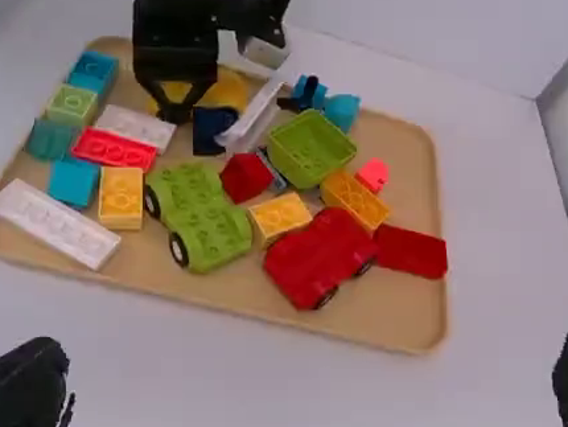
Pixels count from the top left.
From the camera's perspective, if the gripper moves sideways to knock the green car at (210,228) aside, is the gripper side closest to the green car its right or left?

left

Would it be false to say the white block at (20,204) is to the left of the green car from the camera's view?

no

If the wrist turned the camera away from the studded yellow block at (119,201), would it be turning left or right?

right

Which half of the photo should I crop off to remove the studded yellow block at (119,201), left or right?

left

